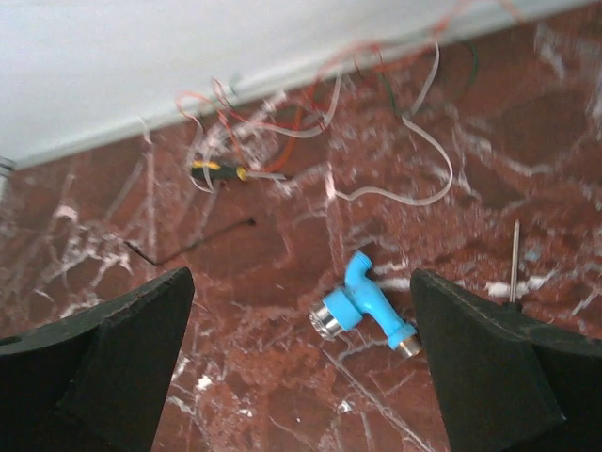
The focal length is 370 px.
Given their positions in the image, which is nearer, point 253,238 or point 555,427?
point 555,427

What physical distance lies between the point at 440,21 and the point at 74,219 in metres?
0.62

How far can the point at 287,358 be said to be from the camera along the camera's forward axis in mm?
388

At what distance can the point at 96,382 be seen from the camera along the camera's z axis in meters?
0.08

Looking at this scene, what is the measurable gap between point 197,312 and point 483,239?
33.4 centimetres

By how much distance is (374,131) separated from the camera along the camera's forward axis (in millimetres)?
421

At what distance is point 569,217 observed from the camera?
1.032ft

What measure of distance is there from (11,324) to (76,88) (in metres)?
0.41

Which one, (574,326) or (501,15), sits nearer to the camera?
(574,326)

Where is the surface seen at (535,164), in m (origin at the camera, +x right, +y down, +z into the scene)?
(0.215, -0.060, 0.338)

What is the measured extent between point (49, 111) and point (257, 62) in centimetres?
38.2

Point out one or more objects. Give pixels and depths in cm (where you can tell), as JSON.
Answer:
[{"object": "wires", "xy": [411, 201]}, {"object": "small yellow-black screwdriver", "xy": [218, 170], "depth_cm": 48.3}, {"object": "blue tap fitting", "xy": [362, 306], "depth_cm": 34.5}]

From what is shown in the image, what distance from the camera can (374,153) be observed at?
41.3cm

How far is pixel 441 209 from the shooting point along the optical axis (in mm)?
364

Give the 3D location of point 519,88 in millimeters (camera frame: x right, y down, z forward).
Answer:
(215, -139, 364)

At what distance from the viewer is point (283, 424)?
14.58 inches

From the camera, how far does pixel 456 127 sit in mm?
381

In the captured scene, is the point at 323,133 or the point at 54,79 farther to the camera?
the point at 54,79
